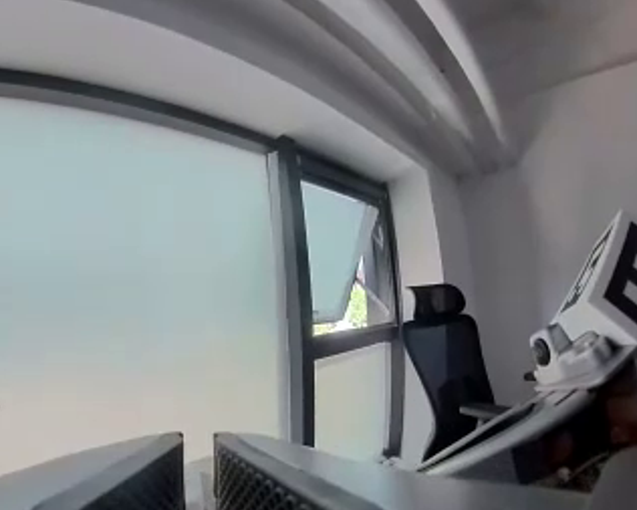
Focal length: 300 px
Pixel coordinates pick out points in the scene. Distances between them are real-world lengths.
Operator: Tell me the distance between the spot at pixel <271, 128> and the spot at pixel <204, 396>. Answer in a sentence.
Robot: The spot at pixel <204, 396> lies at a distance from the spot at pixel <271, 128> of about 106.0 cm.
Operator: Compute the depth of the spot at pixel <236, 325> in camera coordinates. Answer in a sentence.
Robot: Measured from the camera, the spot at pixel <236, 325> is 103.5 cm away.
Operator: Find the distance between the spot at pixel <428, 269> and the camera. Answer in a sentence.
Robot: Looking through the camera, the spot at pixel <428, 269> is about 184.8 cm away.
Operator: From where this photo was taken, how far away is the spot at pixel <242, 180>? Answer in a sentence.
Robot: From the viewpoint of this photo, the spot at pixel <242, 180> is 119.1 cm away.
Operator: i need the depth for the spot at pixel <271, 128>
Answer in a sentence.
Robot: The range from the camera to the spot at pixel <271, 128> is 121.6 cm.
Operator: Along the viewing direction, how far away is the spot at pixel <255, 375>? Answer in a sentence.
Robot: Looking through the camera, the spot at pixel <255, 375> is about 106.3 cm away.
